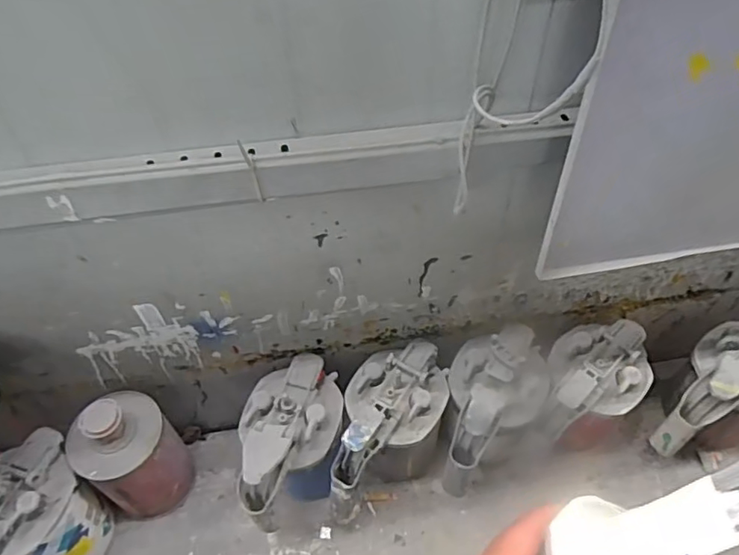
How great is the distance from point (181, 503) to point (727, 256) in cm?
72.9

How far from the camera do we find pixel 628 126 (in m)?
0.384

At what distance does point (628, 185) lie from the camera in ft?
1.407

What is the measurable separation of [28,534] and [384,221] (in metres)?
0.466

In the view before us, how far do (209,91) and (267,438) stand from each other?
0.338 meters

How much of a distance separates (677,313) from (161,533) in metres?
0.710

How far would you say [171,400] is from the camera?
691 millimetres

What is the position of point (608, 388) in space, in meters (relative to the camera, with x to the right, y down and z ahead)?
(0.268, 0.125, 0.622)

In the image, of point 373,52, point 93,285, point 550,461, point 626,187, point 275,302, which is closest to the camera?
point 373,52

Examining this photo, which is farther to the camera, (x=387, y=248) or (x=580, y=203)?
(x=387, y=248)

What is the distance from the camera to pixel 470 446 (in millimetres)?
608

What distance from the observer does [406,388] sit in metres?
0.618

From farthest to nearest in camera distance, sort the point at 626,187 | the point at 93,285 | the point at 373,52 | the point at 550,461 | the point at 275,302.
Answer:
the point at 550,461
the point at 275,302
the point at 93,285
the point at 626,187
the point at 373,52

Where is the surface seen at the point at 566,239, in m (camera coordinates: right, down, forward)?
(0.161, -0.031, 0.451)

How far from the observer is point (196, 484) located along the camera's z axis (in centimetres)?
71.2

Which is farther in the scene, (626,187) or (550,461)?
(550,461)

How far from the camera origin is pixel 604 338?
2.147 ft

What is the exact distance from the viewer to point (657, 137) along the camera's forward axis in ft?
1.311

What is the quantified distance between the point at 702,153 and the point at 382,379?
15.02 inches

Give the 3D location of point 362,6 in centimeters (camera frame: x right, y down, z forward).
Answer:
(-0.5, -17.7, 36.3)

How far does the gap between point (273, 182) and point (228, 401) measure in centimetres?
39.2

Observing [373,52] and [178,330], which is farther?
[178,330]

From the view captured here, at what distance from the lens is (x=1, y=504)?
21.31 inches
